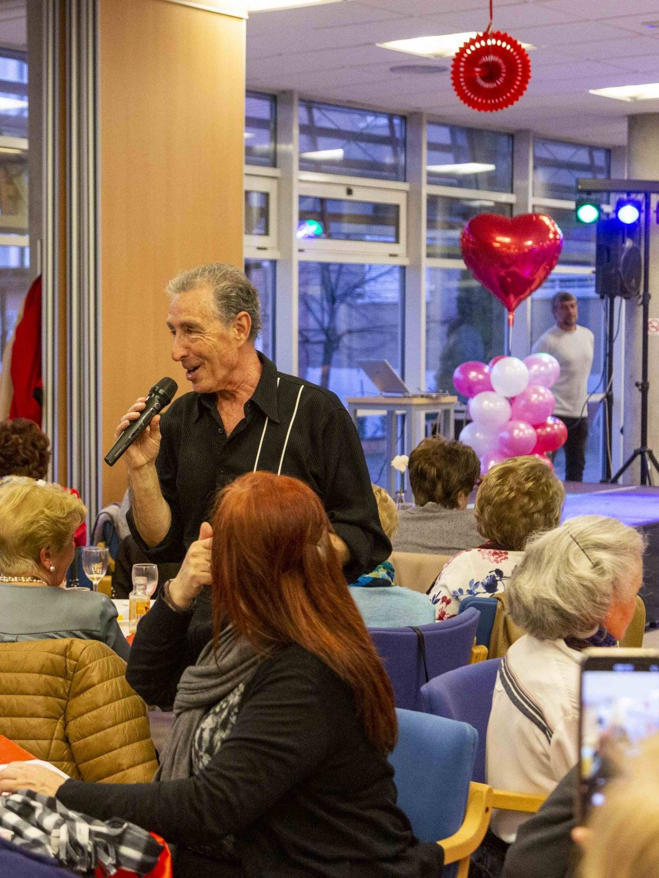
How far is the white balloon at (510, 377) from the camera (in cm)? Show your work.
Edges: (510, 356), (510, 398)
True span ~ 30.5 cm
Span in the image = 398 - 356 = 42 px
Focal length ~ 1310 px
Distance from the camera = focal length * true span / span in the image = 1310 * 30.5 / 42 = 951.3 cm
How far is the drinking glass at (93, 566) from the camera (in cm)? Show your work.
Edges: (95, 546), (95, 590)
True span ~ 14.9 cm
Span in the image = 590 - 546 = 44 px
Distance from the camera = focal length * true span / span in the image = 1310 * 14.9 / 44 = 443.6 cm
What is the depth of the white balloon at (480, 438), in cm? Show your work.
Edges: (458, 440), (497, 440)
True span ~ 28.1 cm
Span in the image = 497 - 458 = 39 px
Distance from the camera = focal length * true span / span in the image = 1310 * 28.1 / 39 = 943.9 cm
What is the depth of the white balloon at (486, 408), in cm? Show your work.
Edges: (468, 411), (510, 411)
True span ~ 30.9 cm
Span in the image = 510 - 468 = 42 px
Distance from the camera = focal length * true span / span in the image = 1310 * 30.9 / 42 = 963.8 cm
